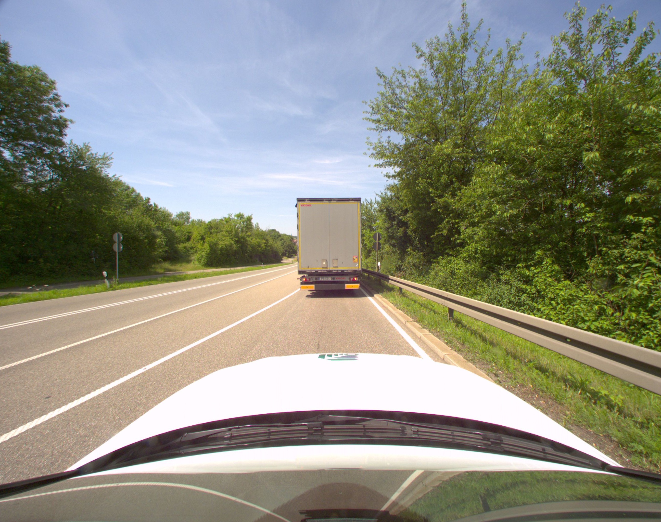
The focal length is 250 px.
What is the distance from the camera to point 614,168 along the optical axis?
4953 millimetres

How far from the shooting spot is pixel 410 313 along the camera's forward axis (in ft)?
20.9

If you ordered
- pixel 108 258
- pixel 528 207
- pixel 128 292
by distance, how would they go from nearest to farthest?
pixel 528 207
pixel 128 292
pixel 108 258

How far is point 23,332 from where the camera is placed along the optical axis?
18.0 feet

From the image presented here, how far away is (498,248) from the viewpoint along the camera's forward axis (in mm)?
7799

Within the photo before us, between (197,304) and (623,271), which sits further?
(197,304)

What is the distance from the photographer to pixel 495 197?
717 centimetres

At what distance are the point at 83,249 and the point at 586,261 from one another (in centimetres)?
3064

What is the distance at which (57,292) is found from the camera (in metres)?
12.9

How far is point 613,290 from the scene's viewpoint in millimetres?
4379

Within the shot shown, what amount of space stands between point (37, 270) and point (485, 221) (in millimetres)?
27046

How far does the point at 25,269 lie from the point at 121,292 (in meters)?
10.7

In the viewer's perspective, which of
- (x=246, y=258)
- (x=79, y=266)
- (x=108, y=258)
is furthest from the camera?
(x=246, y=258)

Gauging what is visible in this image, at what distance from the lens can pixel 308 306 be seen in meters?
8.15

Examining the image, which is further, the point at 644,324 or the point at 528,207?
the point at 528,207

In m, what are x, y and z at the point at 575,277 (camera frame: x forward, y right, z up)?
(6.47, 6.30, -0.46)

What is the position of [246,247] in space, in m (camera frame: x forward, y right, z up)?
(59.84, -21.50, 2.94)

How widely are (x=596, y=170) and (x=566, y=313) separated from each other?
2.88 metres

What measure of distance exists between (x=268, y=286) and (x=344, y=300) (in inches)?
251

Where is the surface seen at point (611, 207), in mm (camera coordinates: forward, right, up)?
(5022, 5615, 1040)

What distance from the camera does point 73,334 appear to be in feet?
17.1

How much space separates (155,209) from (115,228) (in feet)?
76.4

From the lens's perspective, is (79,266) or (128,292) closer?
(128,292)
